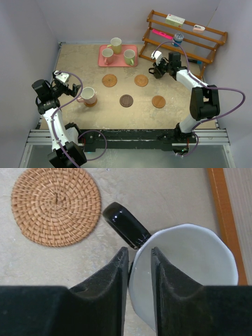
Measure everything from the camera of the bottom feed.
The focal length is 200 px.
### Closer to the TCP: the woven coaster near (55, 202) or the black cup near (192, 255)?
the black cup

